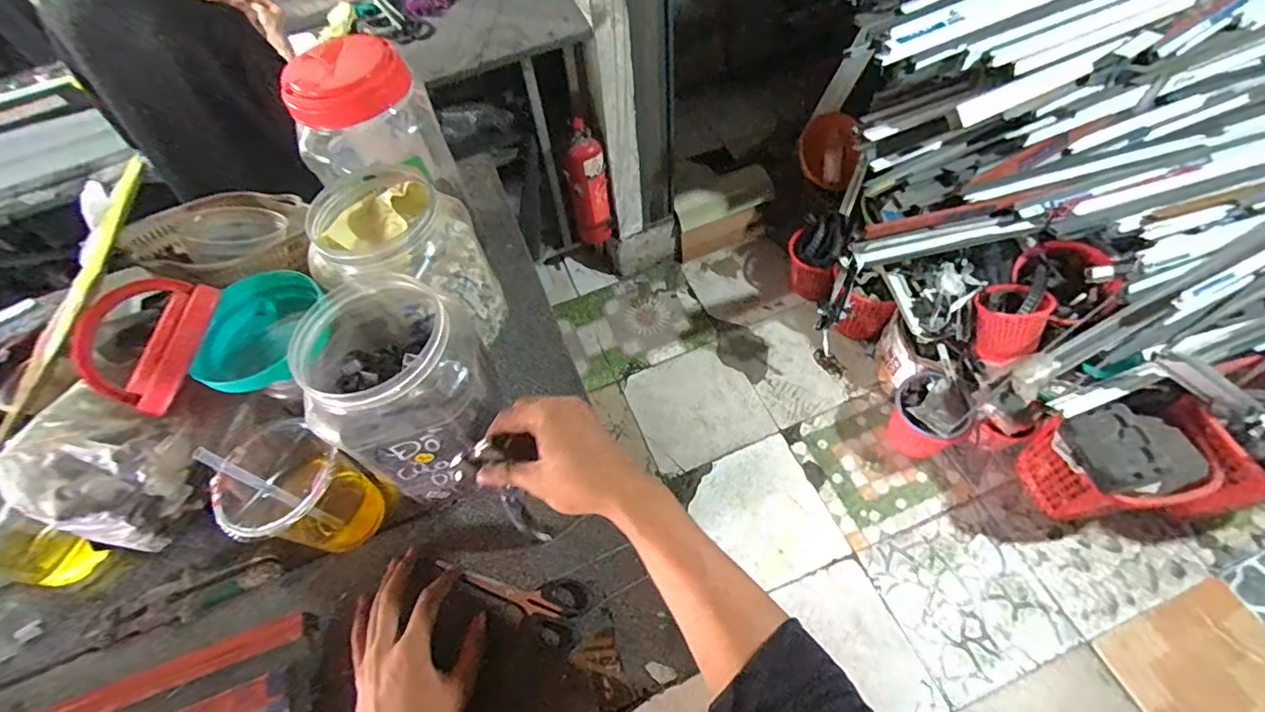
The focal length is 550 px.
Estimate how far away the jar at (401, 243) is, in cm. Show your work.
Edges: (306, 220), (503, 291)
Physical size across the line of sight: about 25.3 cm
Size in pixels = sqrt((503 - 306)^2 + (291 - 220)^2) = 209 px
Depth = focal length * physical size / size in pixels = 550 * 25.3 / 209 = 66.6 cm
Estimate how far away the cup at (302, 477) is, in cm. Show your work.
Edges: (211, 496), (385, 496)
Physical size across the line of sight: about 17.3 cm
Size in pixels = 385 - 211 = 174 px
Depth = focal length * physical size / size in pixels = 550 * 17.3 / 174 = 54.7 cm
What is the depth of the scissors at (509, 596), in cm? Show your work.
Edges: (437, 560), (572, 647)
Physical size across the line of sight: about 16.6 cm
Size in pixels = sqrt((572 - 437)^2 + (647 - 560)^2) = 161 px
Depth = focal length * physical size / size in pixels = 550 * 16.6 / 161 = 56.7 cm
